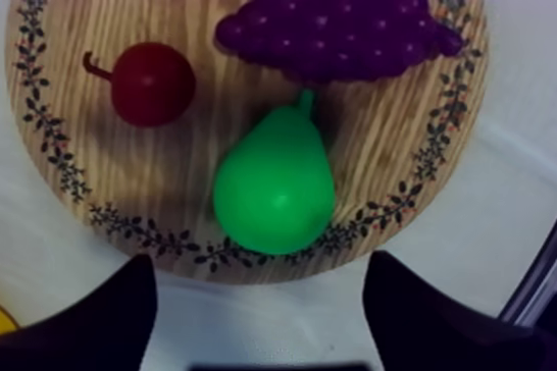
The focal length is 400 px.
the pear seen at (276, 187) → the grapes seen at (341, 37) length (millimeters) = 87
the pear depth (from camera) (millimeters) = 206
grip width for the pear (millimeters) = 68
